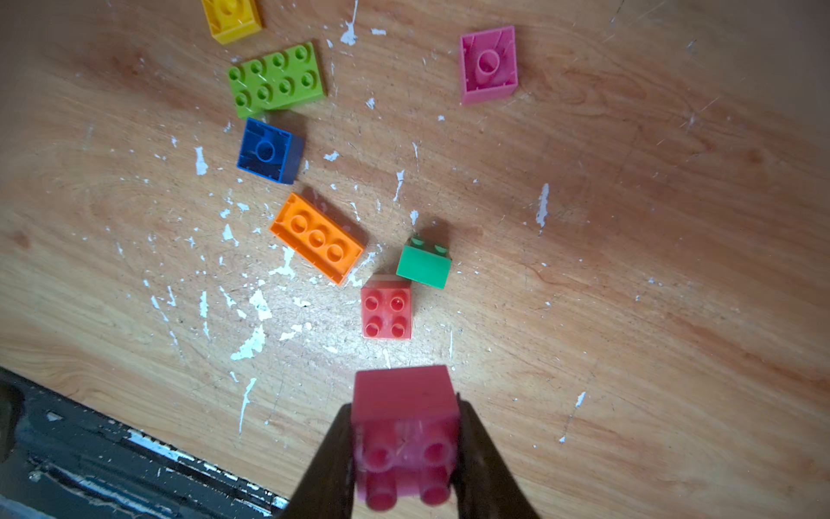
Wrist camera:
Input: A rope from the camera is just long enough to reach the green brick near (x=424, y=265). Would it reach the pink brick near (x=403, y=430) too?
Output: yes
Input: With focus locked on the smooth magenta brick near (x=402, y=390), does the green brick near (x=424, y=265) sit in front of the focus or behind the focus?
Output: behind the focus
Input: If a horizontal line swept up the image from its bottom edge, which would it touch first, the pink brick near (x=403, y=430) or the green brick near (x=424, y=265)?
Output: the pink brick
